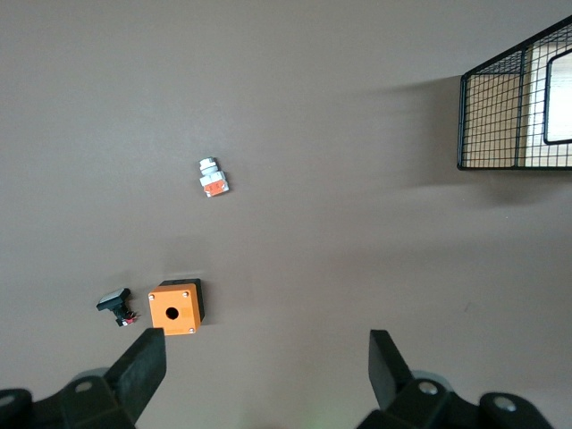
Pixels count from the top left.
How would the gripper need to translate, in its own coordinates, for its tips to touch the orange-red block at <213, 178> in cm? left: 12 centimetres, up: 9 centimetres, forward: 42 centimetres
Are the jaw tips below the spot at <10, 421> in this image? no
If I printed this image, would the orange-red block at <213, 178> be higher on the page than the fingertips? yes
